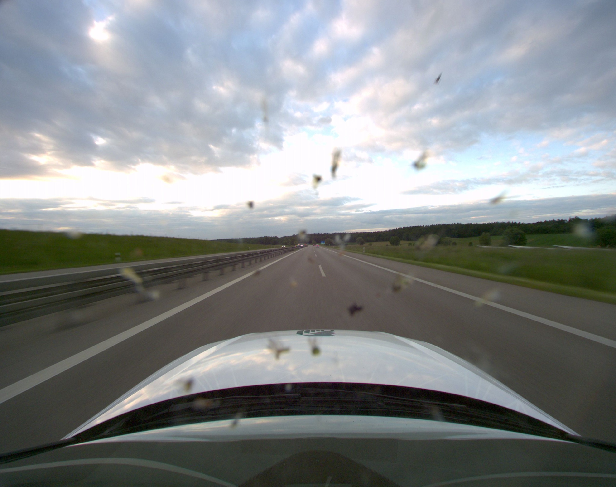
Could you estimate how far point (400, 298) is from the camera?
625 centimetres

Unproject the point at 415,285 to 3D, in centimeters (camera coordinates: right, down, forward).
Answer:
(367, 154, 819)

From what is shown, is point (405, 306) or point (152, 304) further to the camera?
point (152, 304)

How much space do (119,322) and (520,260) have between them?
16.3 m

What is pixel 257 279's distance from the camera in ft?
32.8

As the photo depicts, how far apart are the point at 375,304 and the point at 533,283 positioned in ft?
22.3

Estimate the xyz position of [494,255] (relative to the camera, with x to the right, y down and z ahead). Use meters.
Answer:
(11.89, 0.83, 15.05)

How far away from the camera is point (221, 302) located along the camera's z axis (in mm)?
6101

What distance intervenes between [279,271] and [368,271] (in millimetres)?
4824

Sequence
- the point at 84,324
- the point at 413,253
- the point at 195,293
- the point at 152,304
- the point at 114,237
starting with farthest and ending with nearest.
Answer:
the point at 114,237
the point at 413,253
the point at 195,293
the point at 152,304
the point at 84,324

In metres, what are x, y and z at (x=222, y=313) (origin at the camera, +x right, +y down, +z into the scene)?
(-1.99, 1.55, 5.11)

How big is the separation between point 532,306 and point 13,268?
95.3 feet

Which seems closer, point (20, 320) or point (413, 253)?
point (20, 320)

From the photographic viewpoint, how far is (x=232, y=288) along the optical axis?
26.4 feet

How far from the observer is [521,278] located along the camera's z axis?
9.22 metres

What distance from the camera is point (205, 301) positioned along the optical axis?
6.13 m

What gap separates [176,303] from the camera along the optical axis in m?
6.09

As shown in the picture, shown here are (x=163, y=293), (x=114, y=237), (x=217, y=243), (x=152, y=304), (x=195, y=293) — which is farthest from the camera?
(x=217, y=243)

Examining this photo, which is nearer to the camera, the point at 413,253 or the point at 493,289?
the point at 493,289

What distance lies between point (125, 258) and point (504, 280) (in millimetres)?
34893

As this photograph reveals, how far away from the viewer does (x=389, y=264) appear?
16788 millimetres

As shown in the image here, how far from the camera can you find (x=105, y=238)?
116ft

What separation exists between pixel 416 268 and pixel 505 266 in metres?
4.27
